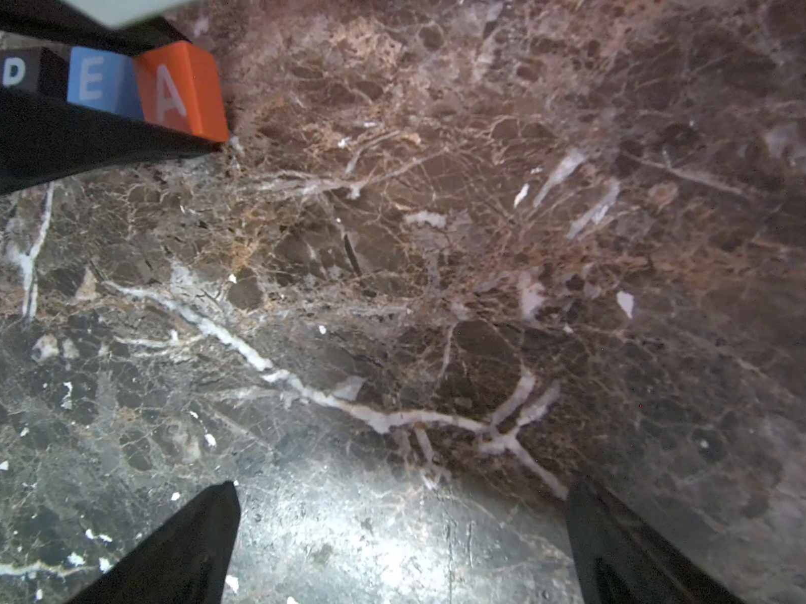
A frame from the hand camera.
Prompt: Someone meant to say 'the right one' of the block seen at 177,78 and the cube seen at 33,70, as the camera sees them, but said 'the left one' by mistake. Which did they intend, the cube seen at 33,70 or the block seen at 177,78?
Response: the block

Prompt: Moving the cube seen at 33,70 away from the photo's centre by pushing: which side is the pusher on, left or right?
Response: right

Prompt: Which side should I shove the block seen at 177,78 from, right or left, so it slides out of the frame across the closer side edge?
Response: right

